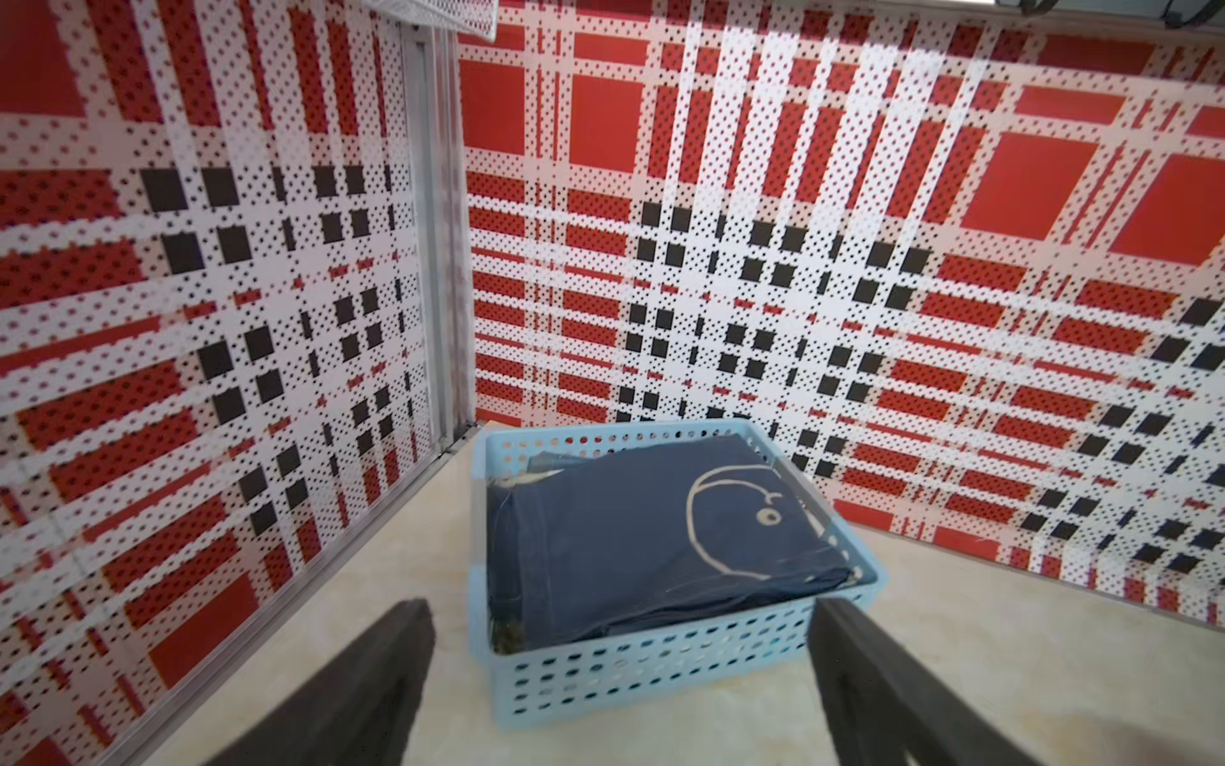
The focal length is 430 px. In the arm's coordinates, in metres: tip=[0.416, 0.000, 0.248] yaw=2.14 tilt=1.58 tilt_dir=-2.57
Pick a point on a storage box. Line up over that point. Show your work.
Storage box: at (559, 682)
Where the gripper would land: below the picture
Offset right in the picture ≈ -0.010 m
Offset up in the picture ≈ 0.091 m
Picture right, in the arm's axes = (cos(yaw), sin(yaw)) = (cos(2.14), sin(2.14)) = (-0.539, 0.842)
Picture up, in the arm's axes = (-sin(yaw), cos(yaw)) = (-0.842, -0.539)
Move = offset right × picture right + offset up × picture up = -0.010 × (-0.539, 0.842) + 0.091 × (-0.842, -0.539) = (-0.071, -0.057) m
Goal = tip + move = (0.416, 0.000) + (-0.071, -0.057) = (0.345, -0.057) m
Length of the move = √((-0.071)² + (-0.057)²) = 0.091 m
Lined up before moving (within 0.02 m)? 0.091 ≥ 0.02, so no
